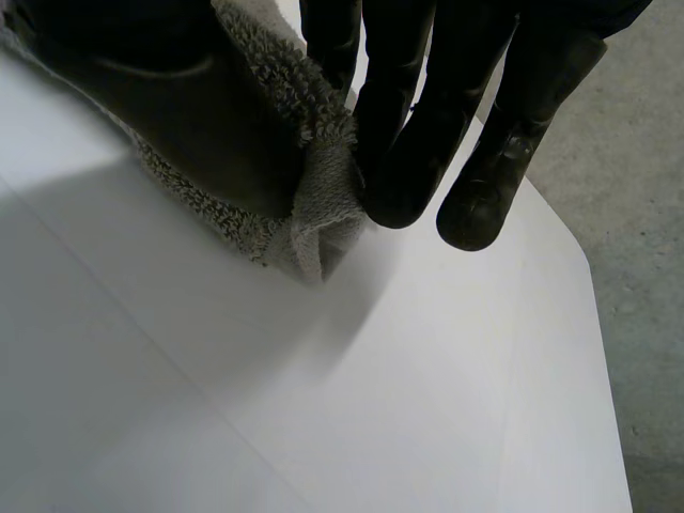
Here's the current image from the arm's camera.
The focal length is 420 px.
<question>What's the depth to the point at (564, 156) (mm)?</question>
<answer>~539 millimeters</answer>
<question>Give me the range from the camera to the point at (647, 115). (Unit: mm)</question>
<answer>~487 millimeters</answer>
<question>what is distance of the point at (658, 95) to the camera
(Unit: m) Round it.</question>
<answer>~0.47 meters</answer>
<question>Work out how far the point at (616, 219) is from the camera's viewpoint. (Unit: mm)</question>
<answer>~546 millimeters</answer>
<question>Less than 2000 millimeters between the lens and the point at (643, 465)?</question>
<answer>yes</answer>
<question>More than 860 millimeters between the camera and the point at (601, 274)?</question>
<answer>no</answer>
